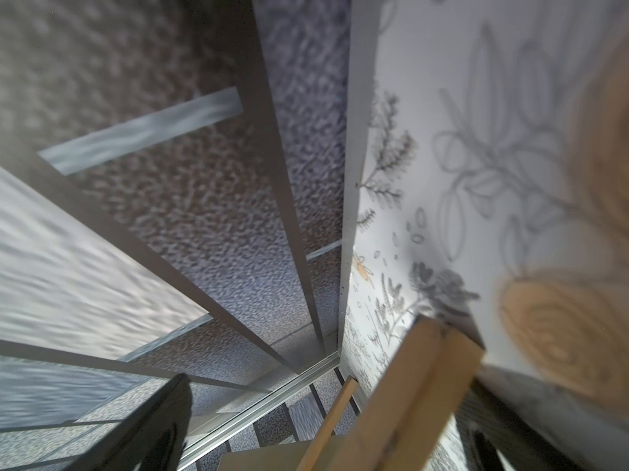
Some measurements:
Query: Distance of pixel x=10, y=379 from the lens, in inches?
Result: ~6.8 in
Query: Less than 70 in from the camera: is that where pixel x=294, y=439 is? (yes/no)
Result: Yes
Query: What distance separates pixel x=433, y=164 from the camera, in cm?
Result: ~6.6 cm
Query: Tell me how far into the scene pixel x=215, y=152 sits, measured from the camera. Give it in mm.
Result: ~122 mm
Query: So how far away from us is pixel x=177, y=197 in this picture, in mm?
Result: ~131 mm
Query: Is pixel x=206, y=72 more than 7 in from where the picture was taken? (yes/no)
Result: No
